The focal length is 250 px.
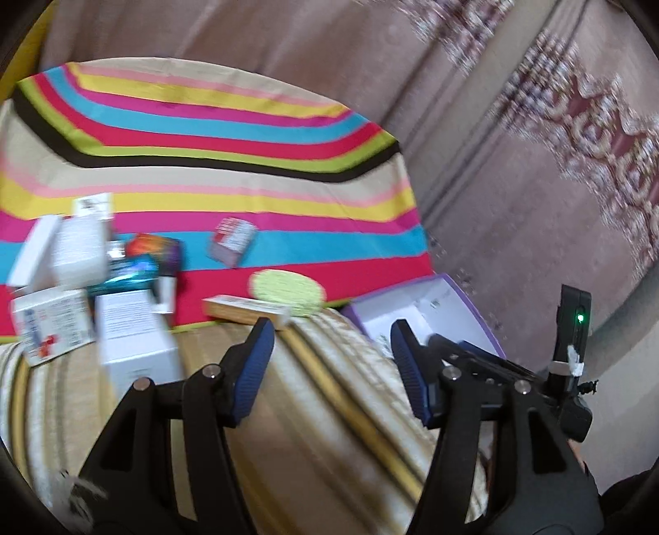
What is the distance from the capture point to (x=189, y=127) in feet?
1.460

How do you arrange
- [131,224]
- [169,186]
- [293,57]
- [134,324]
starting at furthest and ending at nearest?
[293,57] > [169,186] > [131,224] > [134,324]

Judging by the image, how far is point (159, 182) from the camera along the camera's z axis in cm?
30.9

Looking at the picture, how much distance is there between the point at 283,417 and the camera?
129 millimetres

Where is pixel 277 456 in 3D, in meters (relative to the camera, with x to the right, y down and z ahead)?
(-0.030, 0.107, 0.104)

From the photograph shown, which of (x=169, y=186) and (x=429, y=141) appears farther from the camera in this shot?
(x=429, y=141)

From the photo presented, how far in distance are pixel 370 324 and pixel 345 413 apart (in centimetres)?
32.5

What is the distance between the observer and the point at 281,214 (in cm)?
39.5

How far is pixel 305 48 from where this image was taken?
50.3 cm

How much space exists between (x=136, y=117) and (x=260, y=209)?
388mm

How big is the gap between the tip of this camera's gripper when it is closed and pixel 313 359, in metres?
0.069

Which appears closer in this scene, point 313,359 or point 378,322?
point 313,359

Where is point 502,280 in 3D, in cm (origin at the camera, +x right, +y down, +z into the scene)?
(71.6, 9.1, 90.1)

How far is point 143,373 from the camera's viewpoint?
9.2 centimetres

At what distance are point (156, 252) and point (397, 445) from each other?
0.765ft

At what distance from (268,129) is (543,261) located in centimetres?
108.3

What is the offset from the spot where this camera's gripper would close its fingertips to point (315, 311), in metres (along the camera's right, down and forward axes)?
(-0.017, 0.019, 0.123)

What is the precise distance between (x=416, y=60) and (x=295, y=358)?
784 mm

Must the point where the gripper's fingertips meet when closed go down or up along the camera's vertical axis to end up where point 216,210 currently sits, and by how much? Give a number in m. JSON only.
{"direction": "up", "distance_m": 0.102}

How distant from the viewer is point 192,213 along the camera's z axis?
303 millimetres

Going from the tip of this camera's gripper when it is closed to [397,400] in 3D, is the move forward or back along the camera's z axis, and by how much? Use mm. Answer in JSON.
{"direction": "forward", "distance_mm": 40}

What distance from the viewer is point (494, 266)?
928 mm

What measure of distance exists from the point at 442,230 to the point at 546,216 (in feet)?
1.614

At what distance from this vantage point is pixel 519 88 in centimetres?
65.6

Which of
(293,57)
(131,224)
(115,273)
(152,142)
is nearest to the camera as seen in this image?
(115,273)

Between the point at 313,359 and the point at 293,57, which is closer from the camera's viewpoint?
the point at 313,359

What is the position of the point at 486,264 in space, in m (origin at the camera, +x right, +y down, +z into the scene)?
(0.663, 0.027, 0.958)
